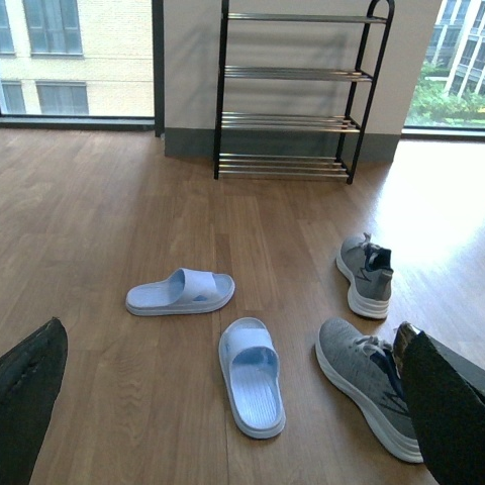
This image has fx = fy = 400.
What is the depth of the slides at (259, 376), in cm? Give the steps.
Physical size ≈ 9.0 cm
Edges: (227, 385), (279, 372)
Size in pixels = √((279 − 227)² + (385 − 372)²) = 54 px
Depth = focal length × physical size ÷ size in pixels = 400 × 9.0 ÷ 54 = 66.7 cm
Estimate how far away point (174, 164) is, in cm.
153.2
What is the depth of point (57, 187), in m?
1.348
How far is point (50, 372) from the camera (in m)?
0.091
